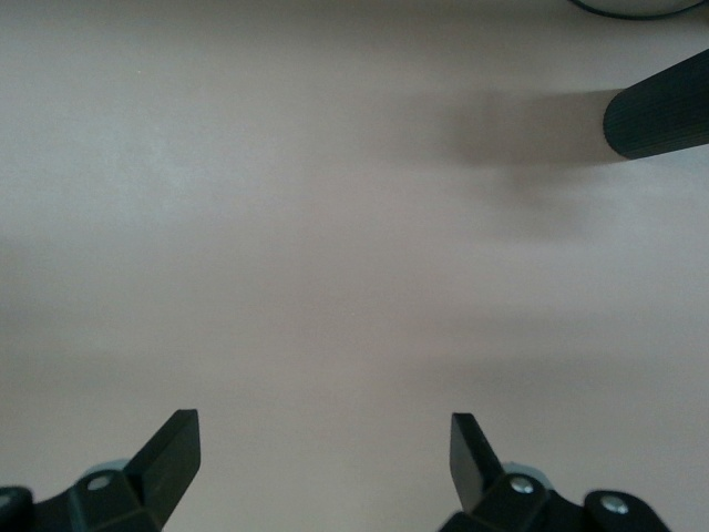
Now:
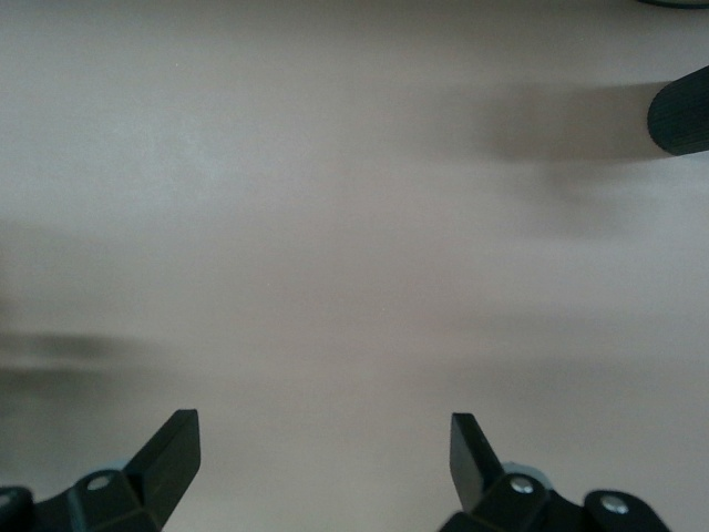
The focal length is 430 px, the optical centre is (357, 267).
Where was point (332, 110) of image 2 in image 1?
[298, 117]
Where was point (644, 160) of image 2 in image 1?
[601, 164]
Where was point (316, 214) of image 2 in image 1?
[283, 220]
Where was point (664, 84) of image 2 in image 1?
[617, 91]
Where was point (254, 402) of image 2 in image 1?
[224, 411]
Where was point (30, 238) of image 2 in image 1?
out of view
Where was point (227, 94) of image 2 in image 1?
[191, 102]
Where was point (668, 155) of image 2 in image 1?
[624, 159]
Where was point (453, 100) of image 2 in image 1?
[417, 106]
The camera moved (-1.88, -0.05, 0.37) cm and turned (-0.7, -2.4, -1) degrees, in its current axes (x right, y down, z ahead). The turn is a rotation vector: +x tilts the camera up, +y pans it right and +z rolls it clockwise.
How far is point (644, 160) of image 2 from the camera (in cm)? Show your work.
Same point in image 1: (601, 164)
Lens distortion: small
Without the rotation = (601, 164) rotated by (0.7, 2.4, 1) degrees = (628, 160)
Parallax in x = 628 − 644 = -16 px
Pixels from centre = 628 − 357 = 271 px
Depth = (focal length × move right − pixels from centre × move ahead) ÷ parallax = (430 × (-1.88) − 271 × 0.37) ÷ (-16) = (-808.4 − 100.27) ÷ (-16) = -908.67 ÷ (-16) = 56.8 cm
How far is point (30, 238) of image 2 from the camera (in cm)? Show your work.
Same point in image 1: out of view, so can't triangulate
Estimated depth ≈ 58.2 cm
